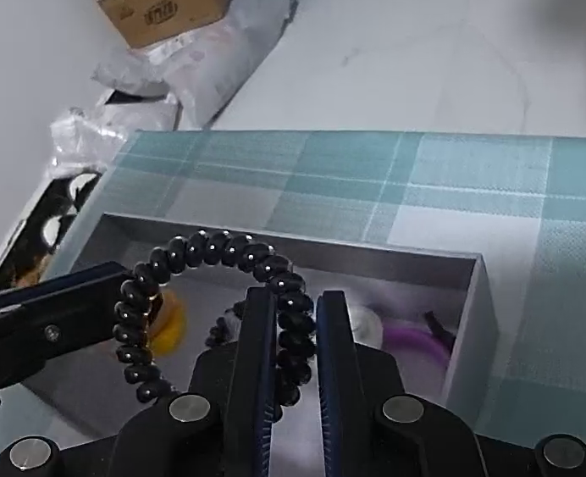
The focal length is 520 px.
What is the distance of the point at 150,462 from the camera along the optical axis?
0.07 meters

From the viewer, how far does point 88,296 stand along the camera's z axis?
0.493 ft

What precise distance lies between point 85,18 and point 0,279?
0.63 m

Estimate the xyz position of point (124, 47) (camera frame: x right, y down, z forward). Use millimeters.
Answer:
(-413, -457, 1165)

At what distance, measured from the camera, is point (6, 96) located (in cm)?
97.5

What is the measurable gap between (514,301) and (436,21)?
0.91 m

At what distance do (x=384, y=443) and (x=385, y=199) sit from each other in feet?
0.63

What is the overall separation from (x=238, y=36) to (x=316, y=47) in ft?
0.56

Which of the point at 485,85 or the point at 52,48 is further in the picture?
the point at 52,48

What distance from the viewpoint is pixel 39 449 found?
6.9 centimetres

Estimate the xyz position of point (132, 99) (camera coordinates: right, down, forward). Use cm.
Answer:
(-37.4, -31.5, 114.3)

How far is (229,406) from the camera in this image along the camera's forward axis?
3.33 inches

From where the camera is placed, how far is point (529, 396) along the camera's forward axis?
179mm

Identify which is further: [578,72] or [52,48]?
[52,48]

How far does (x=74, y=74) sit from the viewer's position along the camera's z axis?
3.619 feet

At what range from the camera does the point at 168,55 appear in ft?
3.48

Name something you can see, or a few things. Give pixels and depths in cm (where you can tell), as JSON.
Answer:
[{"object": "black spiral hair tie", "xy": [217, 241]}, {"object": "box", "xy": [369, 253], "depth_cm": 17.7}]

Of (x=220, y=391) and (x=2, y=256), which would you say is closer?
(x=220, y=391)
